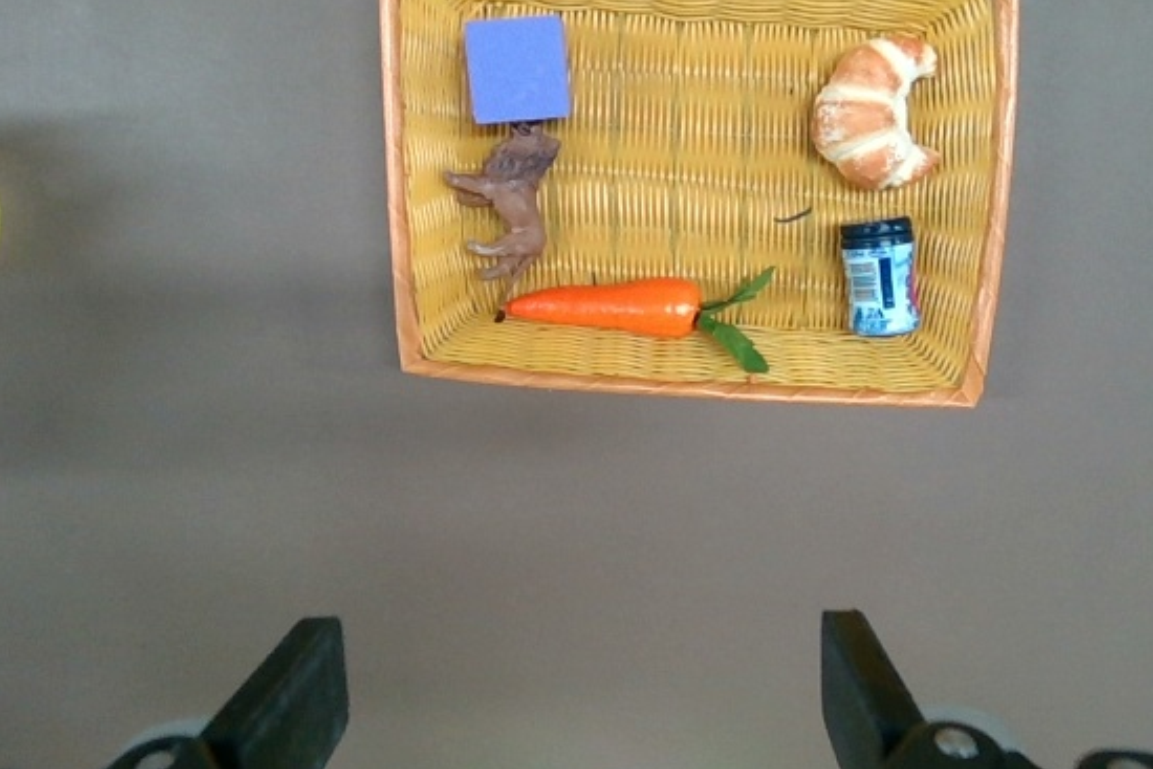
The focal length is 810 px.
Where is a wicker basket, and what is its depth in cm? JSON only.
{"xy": [703, 42], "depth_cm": 55.4}
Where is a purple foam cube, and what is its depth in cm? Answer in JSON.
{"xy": [516, 55], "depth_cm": 50.1}
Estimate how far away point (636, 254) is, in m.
0.585
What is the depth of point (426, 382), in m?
0.604
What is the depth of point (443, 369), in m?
0.542
